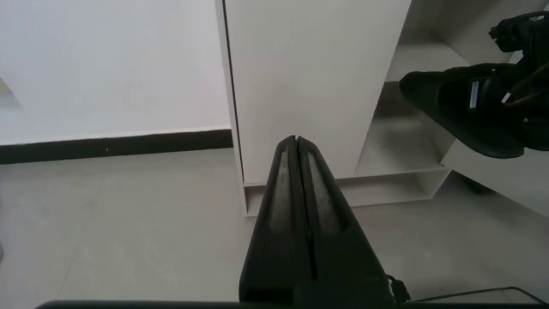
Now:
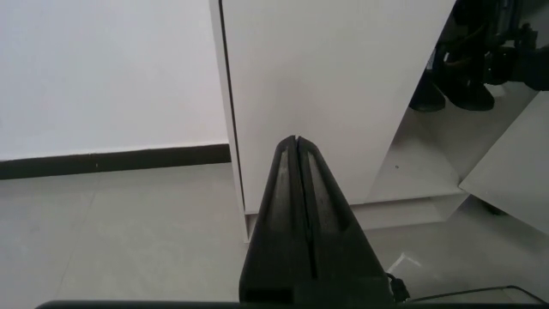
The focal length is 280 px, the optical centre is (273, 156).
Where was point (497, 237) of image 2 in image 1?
[478, 213]
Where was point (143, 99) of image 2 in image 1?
[152, 85]
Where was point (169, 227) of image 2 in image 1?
[174, 204]
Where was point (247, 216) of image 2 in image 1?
[246, 189]
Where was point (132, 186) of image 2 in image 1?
[139, 169]
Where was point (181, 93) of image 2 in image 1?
[187, 80]
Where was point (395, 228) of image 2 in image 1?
[384, 206]
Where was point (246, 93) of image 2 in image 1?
[247, 64]
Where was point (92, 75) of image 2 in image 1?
[106, 63]
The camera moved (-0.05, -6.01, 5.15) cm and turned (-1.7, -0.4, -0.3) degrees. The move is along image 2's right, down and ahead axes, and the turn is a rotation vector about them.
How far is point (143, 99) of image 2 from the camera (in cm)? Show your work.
In image 1: (152, 85)
Lens distortion: small
Without the rotation = (152, 85) rotated by (1.7, 0.4, 0.3) degrees = (154, 76)
Parallax in y = 76 - 99 = -23 px
Pixels from centre = 76 - 156 = -80 px
Depth = (focal length * move down - pixels from centre * move ahead) / parallax = (280 * (-6.01) - (-80) * 5.15) / (-23) = (-1682.8 - (-412)) / (-23) = -1270.8 / (-23) = 55.3 cm
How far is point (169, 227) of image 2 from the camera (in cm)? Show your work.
In image 1: (174, 204)
Lens distortion: small
Without the rotation = (174, 204) rotated by (1.7, 0.4, 0.3) degrees = (176, 195)
Parallax in y = 195 - 227 = -32 px
Pixels from centre = 195 - 156 = 39 px
Depth = (focal length * move down - pixels from centre * move ahead) / parallax = (280 * (-6.01) - 39 * 5.15) / (-32) = (-1682.8 - 200.85) / (-32) = -1883.65 / (-32) = 58.9 cm
